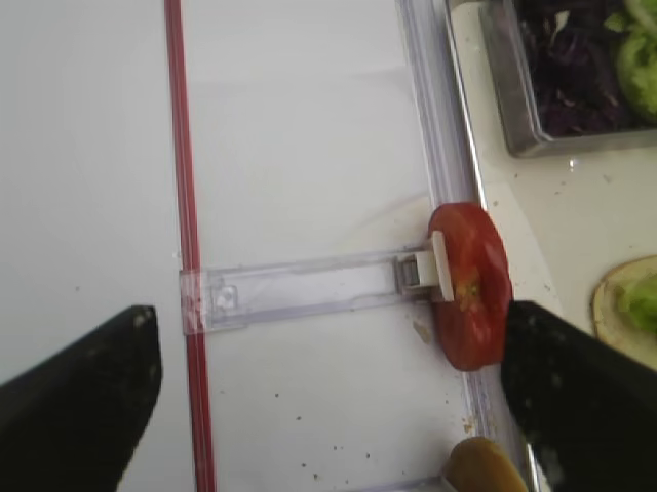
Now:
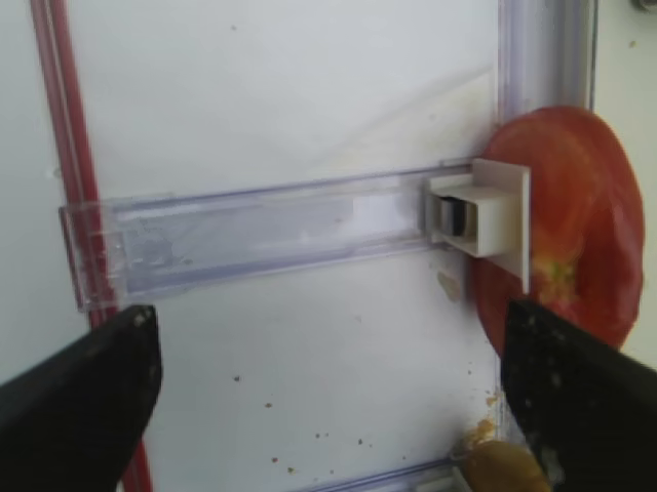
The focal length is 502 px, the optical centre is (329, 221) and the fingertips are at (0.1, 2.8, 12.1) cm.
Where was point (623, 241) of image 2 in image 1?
[495, 262]
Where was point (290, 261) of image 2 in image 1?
[313, 308]
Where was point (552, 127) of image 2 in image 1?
[450, 208]
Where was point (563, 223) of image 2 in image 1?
[460, 258]
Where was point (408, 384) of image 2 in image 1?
[400, 408]
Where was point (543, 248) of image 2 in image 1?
[458, 279]
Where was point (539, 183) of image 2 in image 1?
[448, 240]
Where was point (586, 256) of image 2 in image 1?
[480, 278]
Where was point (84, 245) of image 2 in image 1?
[189, 294]
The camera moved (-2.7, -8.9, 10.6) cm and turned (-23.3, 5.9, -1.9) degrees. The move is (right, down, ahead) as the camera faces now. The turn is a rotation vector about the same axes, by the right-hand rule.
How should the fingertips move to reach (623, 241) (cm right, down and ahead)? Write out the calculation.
Match in image 1: (495, 262)
Lens distortion: small
Without the rotation = (495, 262) rotated by (23.3, -5.9, 1.9) degrees = (447, 58)
Disparity in y = 58 - 241 = -183 px
Pixels from centre = 58 - 221 = -163 px
Depth = (focal length * move down - pixels from centre * move ahead) / disparity = (502 * (-8.9) - (-163) * 10.6) / (-183) = (-4467.8 - (-1727.8)) / (-183) = -2740 / (-183) = 15.0 cm
Right of the camera = (x - centre x) * depth / focal length = (623 - 329) * 15.0 / 502 = 8.8 cm
Down from the camera = (y - centre y) * depth / focal length = (241 - 221) * 15.0 / 502 = 0.6 cm
Offset = (right, down, depth) - fingertips = (8.8, 0.6, 15.0) - (0.1, 2.8, 12.1) = (8.7, -2.2, 2.9) cm
Between the fingers? no
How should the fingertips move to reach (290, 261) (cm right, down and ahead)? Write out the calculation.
Match in image 1: (313, 308)
Lens distortion: small
Without the rotation = (313, 308) rotated by (23.3, -5.9, 1.9) degrees = (260, 99)
Disparity in y = 99 - 261 = -162 px
Pixels from centre = 99 - 221 = -122 px
Depth = (focal length * move down - pixels from centre * move ahead) / disparity = (502 * (-8.9) - (-122) * 10.6) / (-162) = (-4467.8 - (-1293.2)) / (-162) = -3174.6 / (-162) = 19.6 cm
Right of the camera = (x - centre x) * depth / focal length = (290 - 329) * 19.6 / 502 = -1.5 cm
Down from the camera = (y - centre y) * depth / focal length = (261 - 221) * 19.6 / 502 = 1.6 cm
Offset = (right, down, depth) - fingertips = (-1.5, 1.6, 19.6) - (0.1, 2.8, 12.1) = (-1.6, -1.2, 7.5) cm
Between the fingers? no
